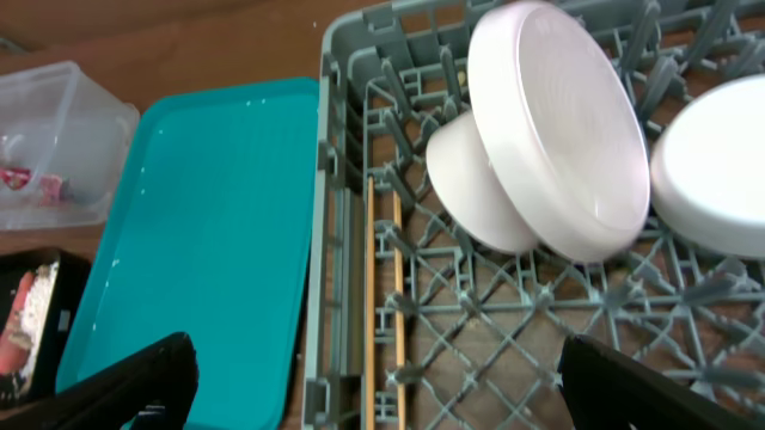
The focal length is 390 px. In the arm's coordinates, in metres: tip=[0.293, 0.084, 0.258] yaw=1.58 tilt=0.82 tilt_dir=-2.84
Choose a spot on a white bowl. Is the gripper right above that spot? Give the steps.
White bowl: at (708, 171)
Where the gripper would land: (468, 355)
Error right in the picture ≈ 0.162 m
Error up in the picture ≈ 0.109 m
Picture right, in the arm's axes = (cos(yaw), sin(yaw)) = (cos(1.58), sin(1.58)) = (-0.009, 1.000)
Picture up, in the arm's axes = (-sin(yaw), cos(yaw)) = (-1.000, -0.009)
Move = error right · picture right + error up · picture up = 0.162 · (-0.009, 1.000) + 0.109 · (-1.000, -0.009) = (-0.110, 0.161) m
New position = tip + move = (0.293, 0.084) + (-0.110, 0.161) = (0.183, 0.245) m
Length of the move = √((-0.110)² + 0.161²) = 0.195 m
Lined up (within 0.02 m)? 0.195 ≥ 0.02, so no
